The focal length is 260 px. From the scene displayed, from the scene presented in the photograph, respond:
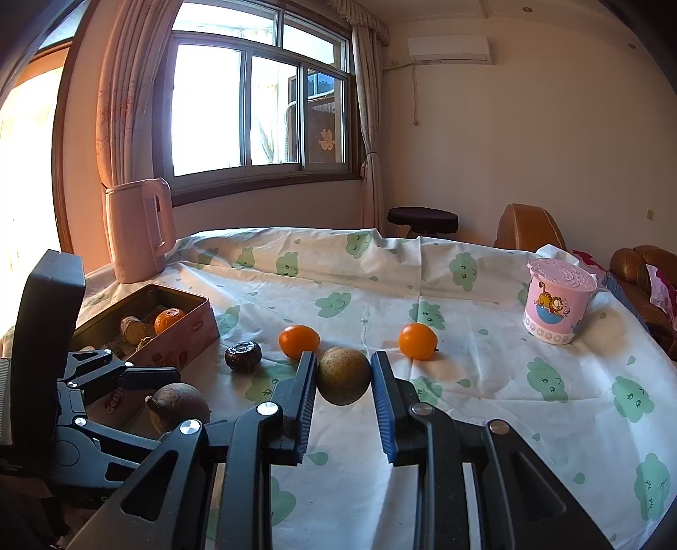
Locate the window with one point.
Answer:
(253, 102)

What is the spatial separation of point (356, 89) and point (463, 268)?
7.851 feet

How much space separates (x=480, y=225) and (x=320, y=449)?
243.6 centimetres

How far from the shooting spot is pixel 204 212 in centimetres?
120.6

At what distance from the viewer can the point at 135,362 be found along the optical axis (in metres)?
0.17

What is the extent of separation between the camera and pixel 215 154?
1243 mm

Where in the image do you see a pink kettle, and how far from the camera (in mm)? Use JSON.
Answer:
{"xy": [137, 229], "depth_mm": 408}

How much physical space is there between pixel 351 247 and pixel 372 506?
368mm

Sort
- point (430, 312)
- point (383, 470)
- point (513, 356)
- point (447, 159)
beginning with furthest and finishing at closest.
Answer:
point (447, 159), point (430, 312), point (513, 356), point (383, 470)

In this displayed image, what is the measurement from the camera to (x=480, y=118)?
1.69 m

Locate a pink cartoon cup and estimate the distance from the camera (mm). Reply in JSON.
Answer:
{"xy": [559, 298], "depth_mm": 219}

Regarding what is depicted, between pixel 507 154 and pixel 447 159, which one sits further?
pixel 447 159

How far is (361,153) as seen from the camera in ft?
7.14

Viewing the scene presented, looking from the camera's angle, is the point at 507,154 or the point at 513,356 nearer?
the point at 513,356

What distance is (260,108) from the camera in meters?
1.36

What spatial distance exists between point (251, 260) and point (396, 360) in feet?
1.08

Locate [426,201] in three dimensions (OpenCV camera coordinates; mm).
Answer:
(823, -869, 2310)

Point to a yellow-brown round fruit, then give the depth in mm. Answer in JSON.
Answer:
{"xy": [343, 375], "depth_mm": 108}

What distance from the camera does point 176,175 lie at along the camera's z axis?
1082 mm

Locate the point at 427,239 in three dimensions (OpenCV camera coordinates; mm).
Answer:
(145, -88, 417)

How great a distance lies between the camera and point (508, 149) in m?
1.67
